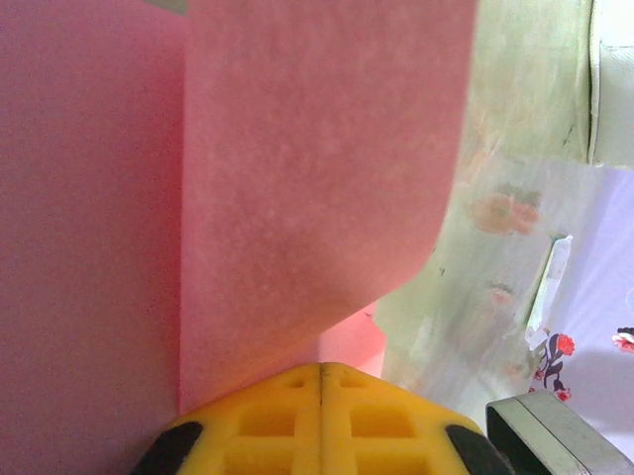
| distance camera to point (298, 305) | 7.5 cm |
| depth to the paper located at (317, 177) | 6.6 cm |
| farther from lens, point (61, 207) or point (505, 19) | point (505, 19) |
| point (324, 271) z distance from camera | 7.6 cm |
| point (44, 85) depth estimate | 4.0 cm |
